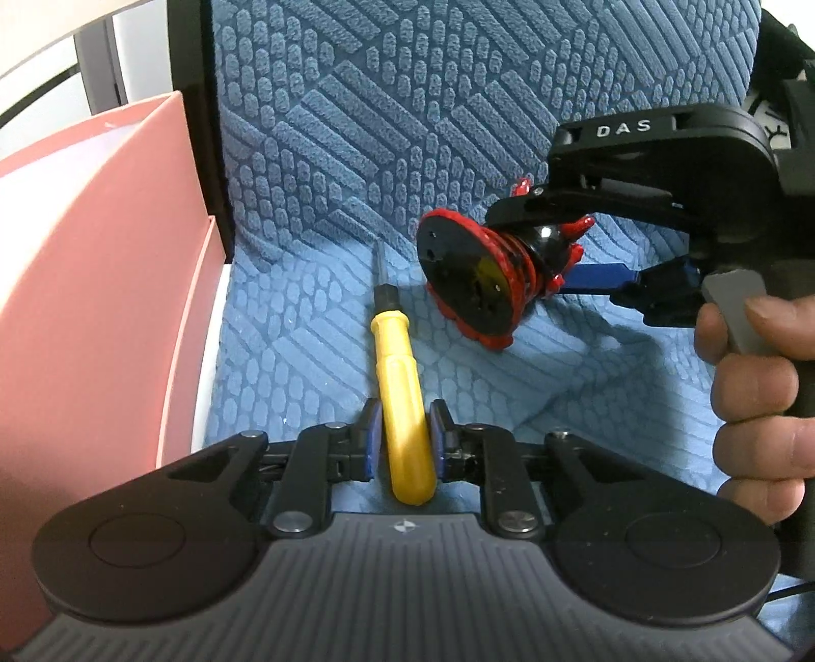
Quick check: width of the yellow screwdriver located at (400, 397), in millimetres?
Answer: 18 mm
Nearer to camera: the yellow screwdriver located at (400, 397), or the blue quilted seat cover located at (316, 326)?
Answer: the yellow screwdriver
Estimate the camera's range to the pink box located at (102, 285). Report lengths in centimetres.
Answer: 9.5 cm
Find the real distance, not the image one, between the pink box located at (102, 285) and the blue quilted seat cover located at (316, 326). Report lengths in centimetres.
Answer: 12.1 cm
